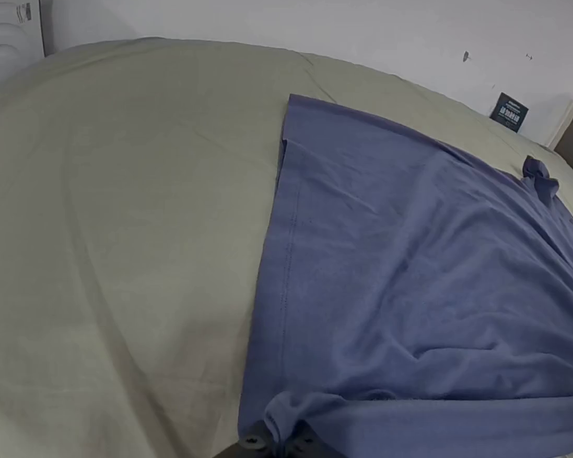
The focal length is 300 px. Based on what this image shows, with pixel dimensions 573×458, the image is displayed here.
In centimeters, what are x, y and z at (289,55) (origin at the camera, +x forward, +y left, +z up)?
(76.1, -1.1, 49.3)

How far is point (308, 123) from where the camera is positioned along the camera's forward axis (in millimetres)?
374

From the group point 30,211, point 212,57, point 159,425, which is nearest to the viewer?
point 159,425

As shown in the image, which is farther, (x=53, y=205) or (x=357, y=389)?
(x=53, y=205)

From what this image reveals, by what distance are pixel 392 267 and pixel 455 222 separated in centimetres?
12.3

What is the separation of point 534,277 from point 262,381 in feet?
1.05

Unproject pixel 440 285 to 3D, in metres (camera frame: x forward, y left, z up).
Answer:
(0.212, -0.122, -0.040)

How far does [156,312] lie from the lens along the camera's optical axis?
15.7 cm

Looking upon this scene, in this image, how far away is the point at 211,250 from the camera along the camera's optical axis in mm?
199

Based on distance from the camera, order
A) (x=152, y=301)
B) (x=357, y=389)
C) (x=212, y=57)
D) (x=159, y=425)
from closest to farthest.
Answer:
(x=159, y=425)
(x=357, y=389)
(x=152, y=301)
(x=212, y=57)

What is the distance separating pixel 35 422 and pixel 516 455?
298 mm

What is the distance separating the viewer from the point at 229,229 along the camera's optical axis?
21.7 centimetres

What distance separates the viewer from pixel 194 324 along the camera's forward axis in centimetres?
15.7

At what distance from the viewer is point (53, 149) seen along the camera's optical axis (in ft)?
0.87

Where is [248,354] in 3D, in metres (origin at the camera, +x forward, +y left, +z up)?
(0.149, 0.021, -0.067)

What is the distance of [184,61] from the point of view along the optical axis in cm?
55.9

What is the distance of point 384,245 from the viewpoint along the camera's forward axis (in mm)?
230

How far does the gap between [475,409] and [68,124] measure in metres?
0.50

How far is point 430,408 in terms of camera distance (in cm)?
13.0

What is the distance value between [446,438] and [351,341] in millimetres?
83

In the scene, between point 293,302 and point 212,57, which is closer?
point 293,302

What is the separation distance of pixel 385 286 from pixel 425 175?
205 mm

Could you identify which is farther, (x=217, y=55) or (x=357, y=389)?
(x=217, y=55)
